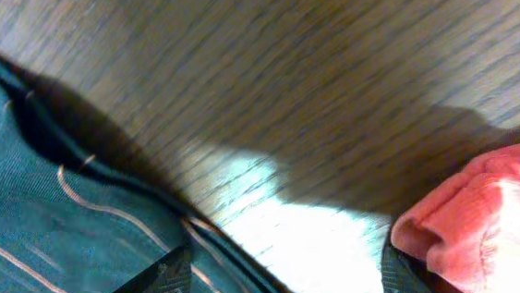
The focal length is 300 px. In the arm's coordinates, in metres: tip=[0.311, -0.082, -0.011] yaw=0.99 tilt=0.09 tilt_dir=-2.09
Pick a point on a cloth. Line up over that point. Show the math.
Cloth: pixel (87, 225)
Spot straight below the gripper: (285, 256)
Gap right in the image ≈ -0.068 m
Gap up in the image ≈ 0.008 m
Image right, in the arm's axes = (cos(yaw), sin(yaw)) = (cos(0.99), sin(0.99)) = (0.549, 0.836)
Image up, in the arm's axes = (-sin(yaw), cos(yaw)) = (-0.836, 0.549)
Move = gap right × image right + gap up × image up = -0.068 × (0.549, 0.836) + 0.008 × (-0.836, 0.549) = (-0.044, -0.052) m
Target = tip + move = (0.311, -0.082) + (-0.044, -0.052) = (0.267, -0.134) m
Distance to move = √((-0.044)² + (-0.052)²) = 0.068 m
Lined up before moving (within 0.02 m)? 0.068 ≥ 0.02, so no
